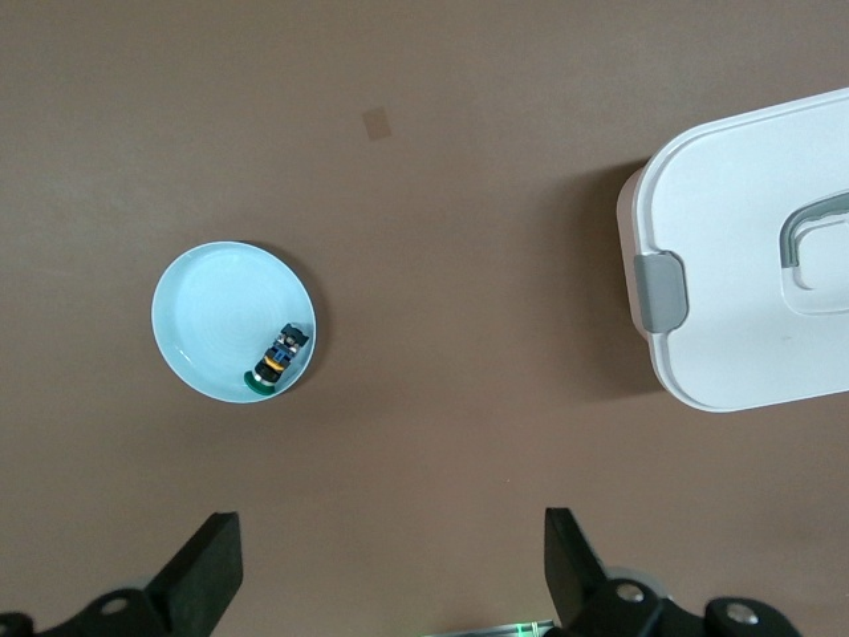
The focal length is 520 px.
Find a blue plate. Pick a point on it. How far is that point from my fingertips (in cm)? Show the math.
Where the fingertips would meet: at (396, 518), depth ≈ 16.4 cm
Blue plate: at (214, 297), depth ≈ 58.2 cm
Ahead = object depth − fingertip depth = 58.2 − 16.4 = 41.8 cm
Right of the fingertips ≈ -23.3 cm
Down from the fingertips ≈ -9.2 cm
Straight-line distance = √(ahead² + right² + down²) = √(41.8² + (-23.3)² + (-9.2)²) = 48.7 cm
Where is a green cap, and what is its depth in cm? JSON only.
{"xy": [258, 385], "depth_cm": 57.3}
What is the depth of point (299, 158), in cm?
54.3
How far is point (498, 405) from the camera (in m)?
0.601
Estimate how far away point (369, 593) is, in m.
0.670
